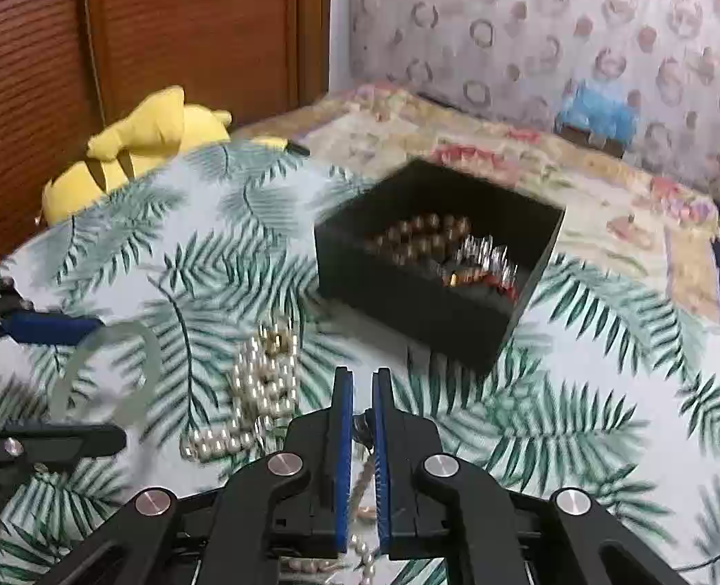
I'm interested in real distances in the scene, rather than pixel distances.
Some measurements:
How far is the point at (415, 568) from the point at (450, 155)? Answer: Between the point at (415, 568) and the point at (450, 155), the distance is 1121 millimetres.
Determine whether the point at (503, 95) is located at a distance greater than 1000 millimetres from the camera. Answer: yes
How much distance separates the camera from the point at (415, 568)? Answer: The estimated depth of the point at (415, 568) from the camera is 162 millimetres.
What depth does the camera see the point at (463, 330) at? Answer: The depth at the point at (463, 330) is 228 millimetres.
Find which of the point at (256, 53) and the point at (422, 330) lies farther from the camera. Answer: Of the point at (256, 53) and the point at (422, 330), the one with the larger depth is the point at (256, 53).
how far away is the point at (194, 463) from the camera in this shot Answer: The depth of the point at (194, 463) is 198 millimetres.
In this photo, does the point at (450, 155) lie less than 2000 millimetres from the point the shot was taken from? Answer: yes
